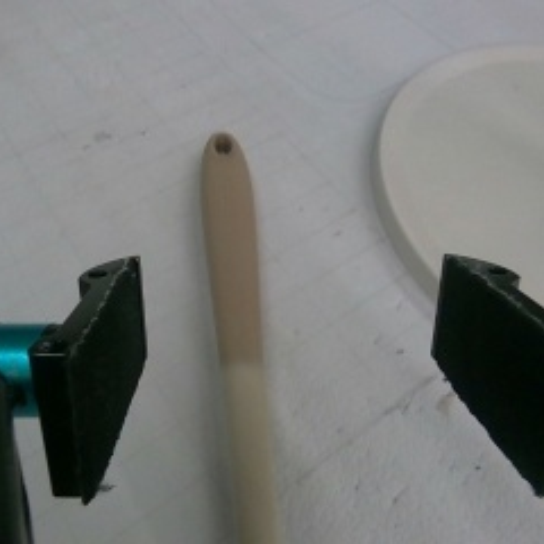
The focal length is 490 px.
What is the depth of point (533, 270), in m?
0.199
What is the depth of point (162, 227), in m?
0.221
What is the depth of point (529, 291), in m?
0.194
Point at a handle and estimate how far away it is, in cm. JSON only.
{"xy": [236, 307], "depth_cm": 19.4}
